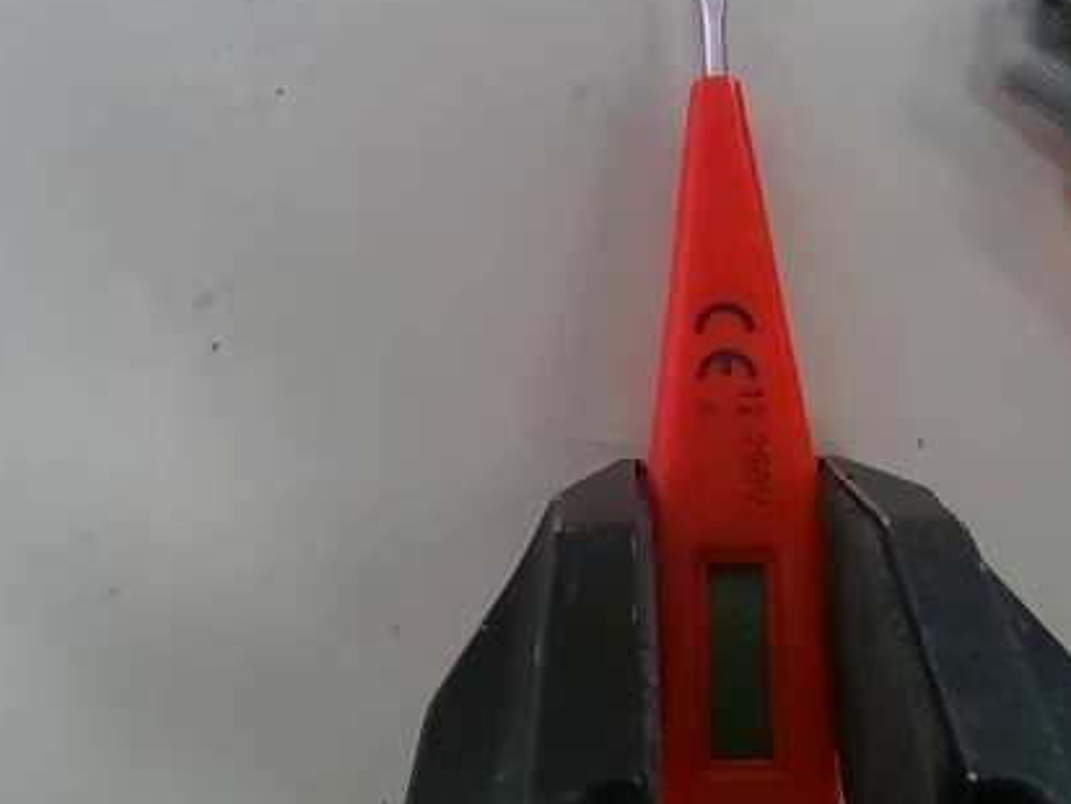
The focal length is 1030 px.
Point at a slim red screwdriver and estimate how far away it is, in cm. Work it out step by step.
Pixel: (724, 597)
Edge pixels: (649, 487), (815, 484)
Size in pixels = sqrt((815 - 649)**2 + (487 - 484)**2) = 166 px
True size ~ 1.5 cm
Depth = focal length * true size / size in pixels = 1030 * 1.5 / 166 = 9.3 cm
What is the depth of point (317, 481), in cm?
10.3
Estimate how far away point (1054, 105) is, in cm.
10.6
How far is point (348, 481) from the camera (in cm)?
10.3
